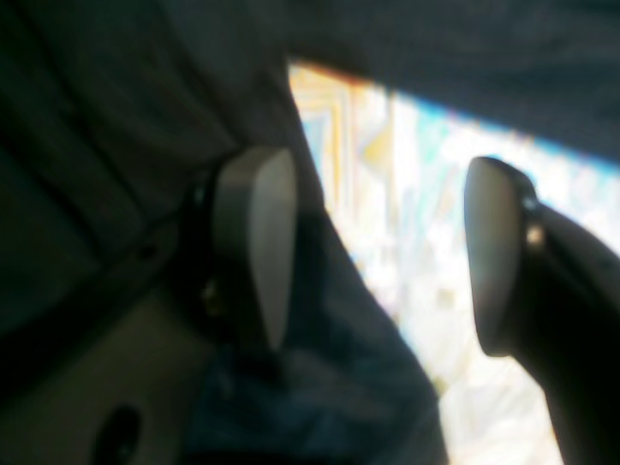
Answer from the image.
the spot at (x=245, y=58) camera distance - 0.141 meters
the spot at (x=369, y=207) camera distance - 0.152 meters
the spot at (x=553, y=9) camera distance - 0.160 meters
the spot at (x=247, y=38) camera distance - 0.141 meters
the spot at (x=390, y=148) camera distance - 0.152 meters
